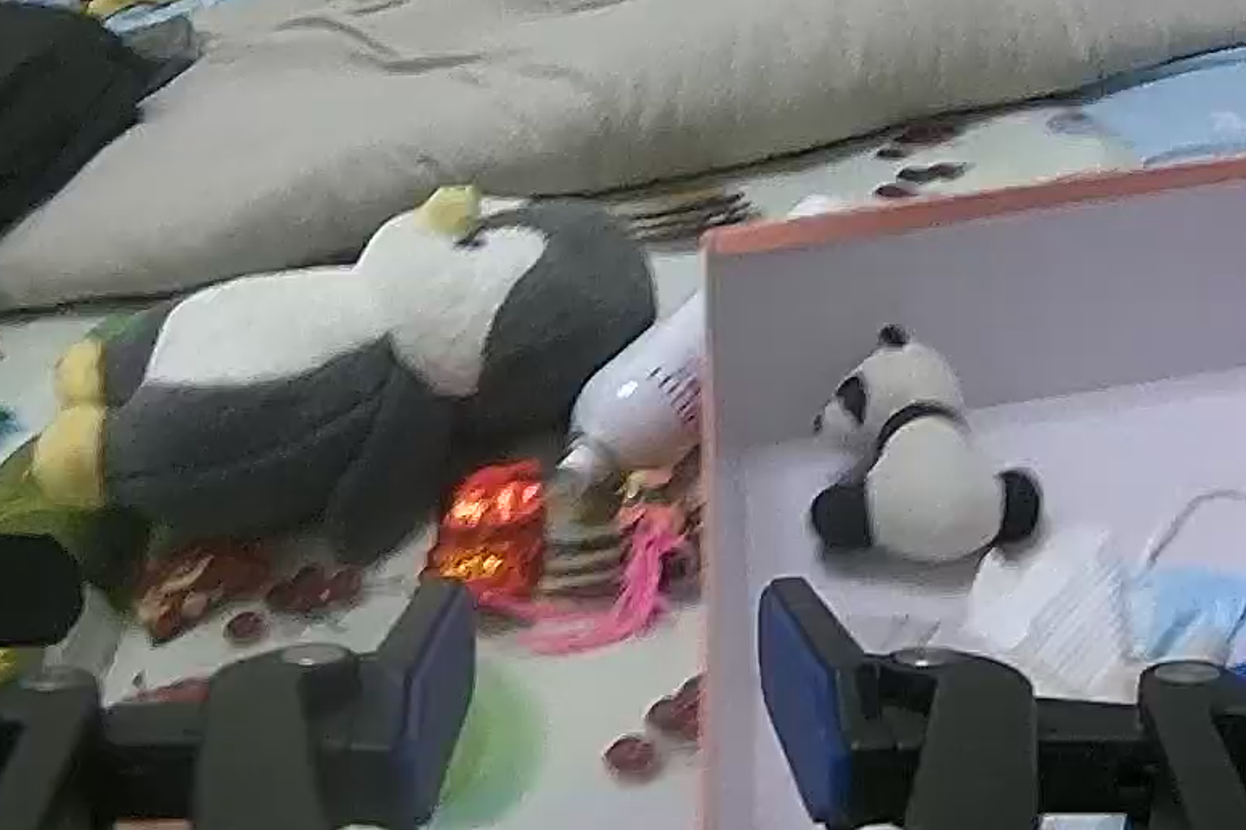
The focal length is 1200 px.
(1) To grab the big grey-and-white penguin plush at column 276, row 403 from the side while staying clear of the small panda plush at column 919, row 496, approach from its right or left side, camera's view?
Solution: left
(2) If a visual-servo error is the big grey-and-white penguin plush at column 276, row 403's pixel position minus the small panda plush at column 919, row 496's, does the x part of that error point right or left?
Solution: left
